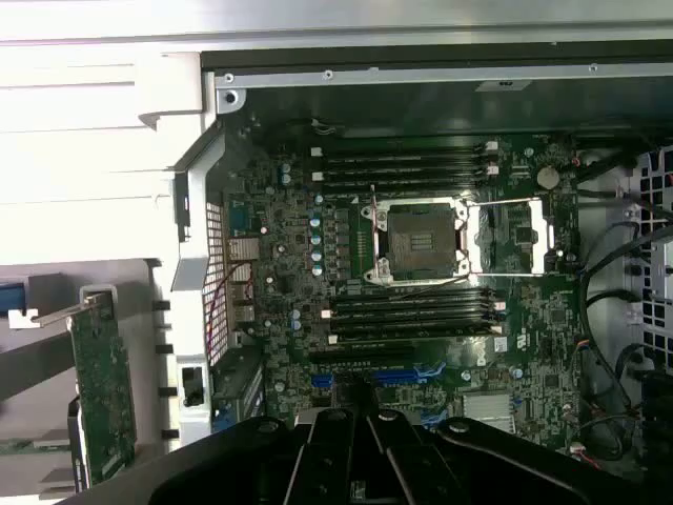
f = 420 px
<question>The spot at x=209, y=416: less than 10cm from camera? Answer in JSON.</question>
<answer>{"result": false}</answer>
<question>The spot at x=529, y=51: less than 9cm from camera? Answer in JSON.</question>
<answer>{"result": false}</answer>
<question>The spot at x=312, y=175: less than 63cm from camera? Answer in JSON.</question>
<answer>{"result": true}</answer>
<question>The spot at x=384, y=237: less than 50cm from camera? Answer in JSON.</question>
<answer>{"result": true}</answer>
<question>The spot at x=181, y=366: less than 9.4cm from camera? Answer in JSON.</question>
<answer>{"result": false}</answer>
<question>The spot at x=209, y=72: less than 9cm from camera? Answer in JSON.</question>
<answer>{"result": false}</answer>
